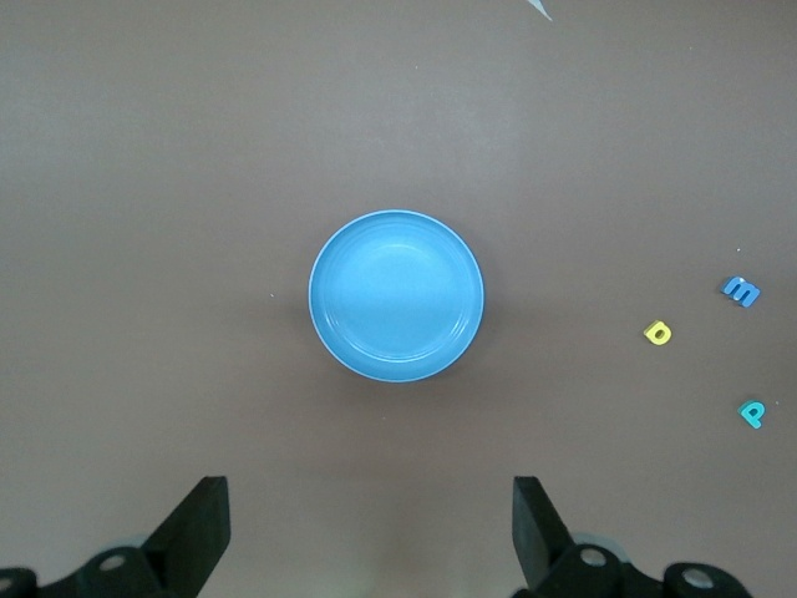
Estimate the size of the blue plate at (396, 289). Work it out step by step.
Physical size ~ 19.7 cm
Opposite edges: (309, 296), (483, 296)
Size in pixels = 483 - 309 = 174 px
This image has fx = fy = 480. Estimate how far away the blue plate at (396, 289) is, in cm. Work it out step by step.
Distance from the camera = focal length * physical size / size in pixels = 480 * 19.7 / 174 = 54.3 cm
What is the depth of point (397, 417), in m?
0.596
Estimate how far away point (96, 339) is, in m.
0.593
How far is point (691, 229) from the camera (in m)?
0.540
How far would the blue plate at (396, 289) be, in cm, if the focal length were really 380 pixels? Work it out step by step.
Distance from the camera = focal length * physical size / size in pixels = 380 * 19.7 / 174 = 43.0 cm
